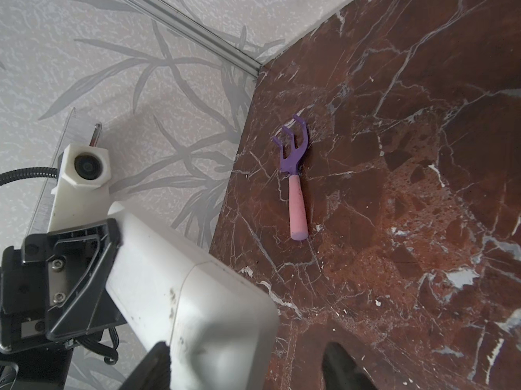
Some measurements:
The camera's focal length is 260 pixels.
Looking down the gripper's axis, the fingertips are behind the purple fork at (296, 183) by 32.8 centimetres.
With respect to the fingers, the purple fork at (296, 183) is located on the right.
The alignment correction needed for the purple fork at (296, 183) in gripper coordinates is 8.9 centimetres to the right and 7.5 centimetres down.
